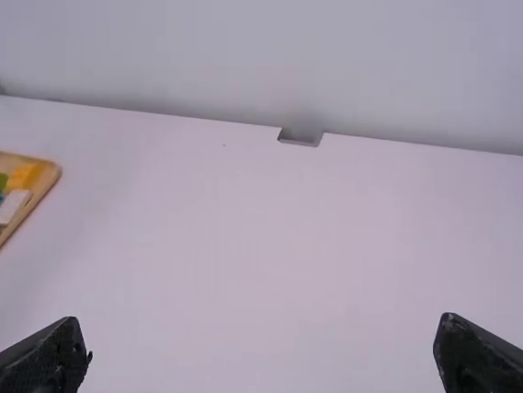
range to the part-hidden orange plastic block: 580 millimeters
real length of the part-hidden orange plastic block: 61 millimeters
